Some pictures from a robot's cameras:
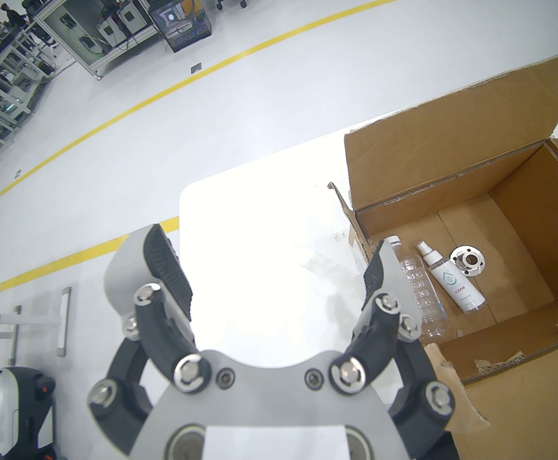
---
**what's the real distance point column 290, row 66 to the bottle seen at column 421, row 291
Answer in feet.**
6.1

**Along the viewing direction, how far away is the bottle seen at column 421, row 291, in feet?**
1.2

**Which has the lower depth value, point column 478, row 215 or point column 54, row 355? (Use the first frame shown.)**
point column 478, row 215

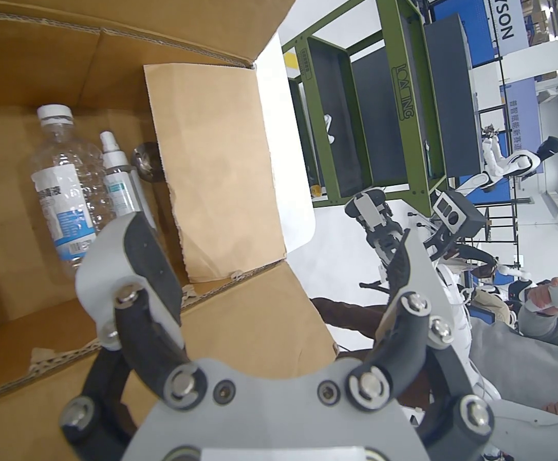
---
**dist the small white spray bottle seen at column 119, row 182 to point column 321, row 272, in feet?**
5.1

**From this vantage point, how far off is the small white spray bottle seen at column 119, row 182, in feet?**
0.9

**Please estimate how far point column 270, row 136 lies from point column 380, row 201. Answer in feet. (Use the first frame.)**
4.2

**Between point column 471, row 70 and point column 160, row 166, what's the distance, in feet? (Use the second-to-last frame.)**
7.4

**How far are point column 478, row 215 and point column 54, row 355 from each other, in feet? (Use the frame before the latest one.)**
7.5

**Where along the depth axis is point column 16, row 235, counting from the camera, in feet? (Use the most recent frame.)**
0.7

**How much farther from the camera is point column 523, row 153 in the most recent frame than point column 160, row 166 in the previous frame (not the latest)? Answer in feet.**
2.5

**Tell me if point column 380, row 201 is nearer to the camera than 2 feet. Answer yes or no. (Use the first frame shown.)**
yes

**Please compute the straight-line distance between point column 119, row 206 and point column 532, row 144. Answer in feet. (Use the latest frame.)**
20.2

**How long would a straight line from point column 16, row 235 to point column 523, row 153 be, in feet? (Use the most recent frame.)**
11.9

